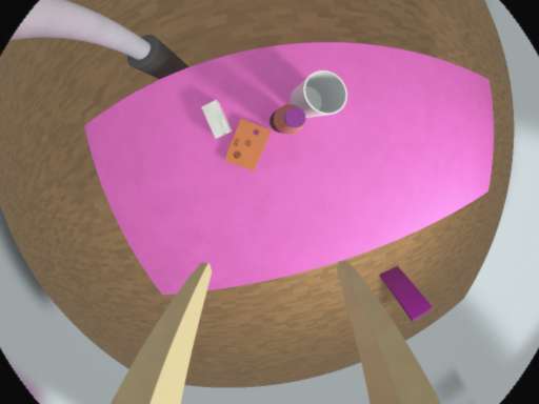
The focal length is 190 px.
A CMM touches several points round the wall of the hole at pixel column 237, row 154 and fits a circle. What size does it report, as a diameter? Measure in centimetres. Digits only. 1.6
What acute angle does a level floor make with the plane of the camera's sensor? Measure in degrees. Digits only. 22
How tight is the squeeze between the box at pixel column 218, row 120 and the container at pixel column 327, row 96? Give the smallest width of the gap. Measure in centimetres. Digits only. 13.8
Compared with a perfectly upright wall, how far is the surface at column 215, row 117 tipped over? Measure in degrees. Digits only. 89
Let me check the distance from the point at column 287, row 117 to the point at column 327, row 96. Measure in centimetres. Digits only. 15.4
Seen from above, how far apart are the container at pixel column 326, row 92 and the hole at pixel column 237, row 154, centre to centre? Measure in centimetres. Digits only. 19.2
